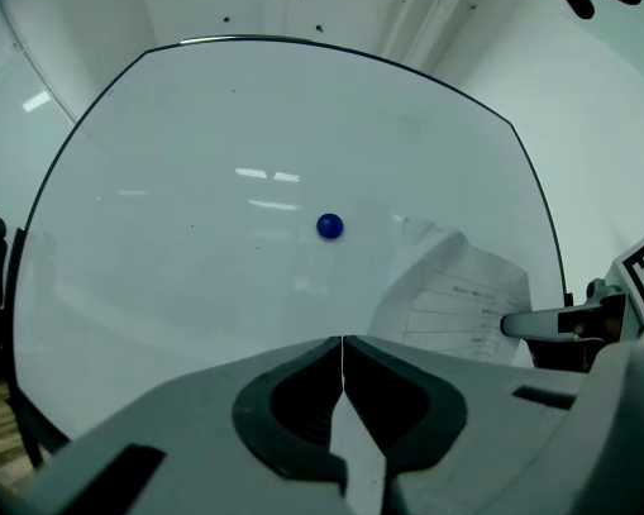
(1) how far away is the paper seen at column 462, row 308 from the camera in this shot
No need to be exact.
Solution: Roughly 21 centimetres.
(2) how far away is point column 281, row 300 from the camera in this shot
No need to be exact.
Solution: Roughly 19 centimetres.
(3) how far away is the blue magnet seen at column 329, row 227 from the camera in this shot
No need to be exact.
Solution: Roughly 20 centimetres.
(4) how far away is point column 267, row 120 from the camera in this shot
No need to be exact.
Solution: Roughly 24 centimetres.
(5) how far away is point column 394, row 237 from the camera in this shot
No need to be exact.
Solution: Roughly 22 centimetres.
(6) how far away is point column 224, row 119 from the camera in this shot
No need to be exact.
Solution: Roughly 23 centimetres.
